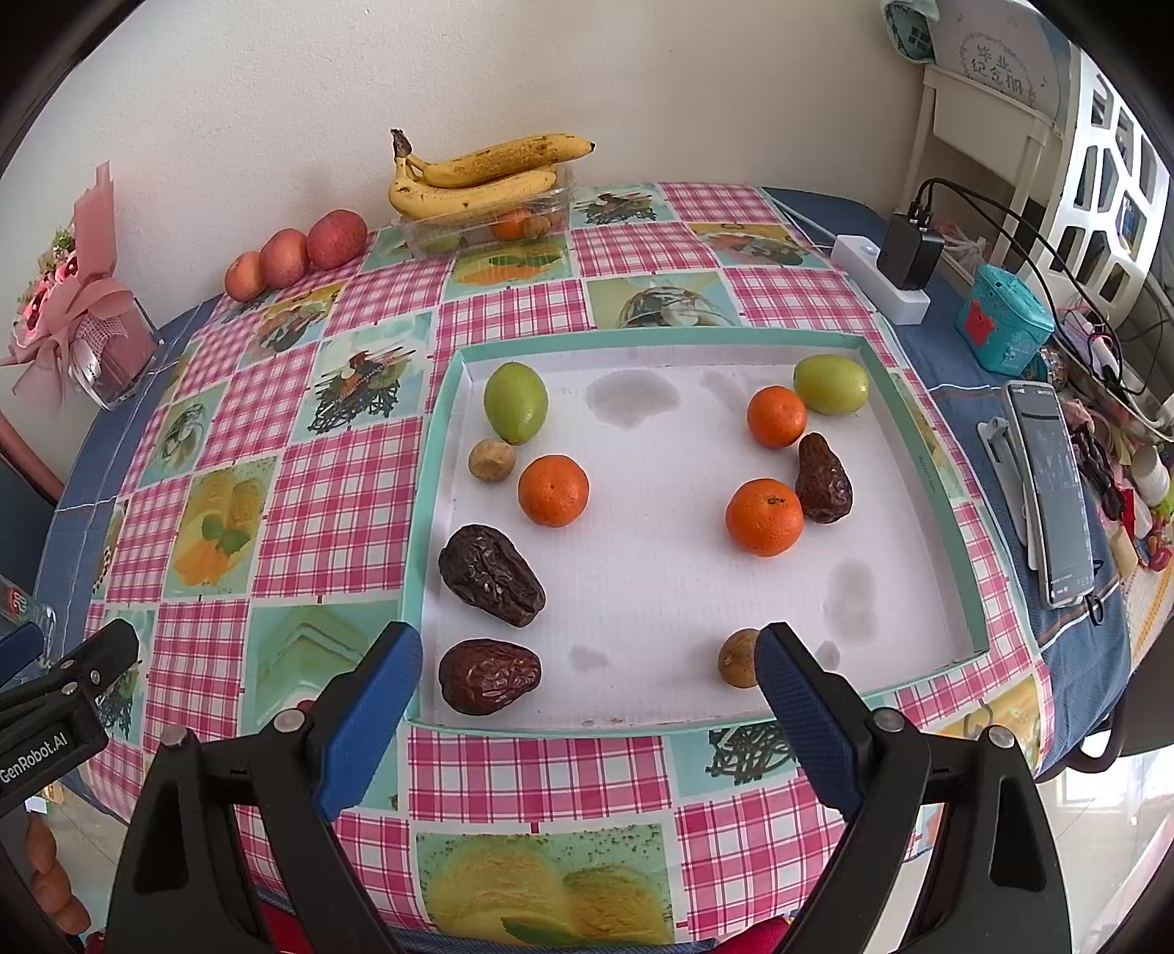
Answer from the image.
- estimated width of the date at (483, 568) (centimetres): 3.4
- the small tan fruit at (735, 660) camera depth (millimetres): 182
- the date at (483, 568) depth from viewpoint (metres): 0.201
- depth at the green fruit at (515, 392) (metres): 0.247
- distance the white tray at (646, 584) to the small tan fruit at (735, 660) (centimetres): 6.0
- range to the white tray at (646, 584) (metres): 0.221
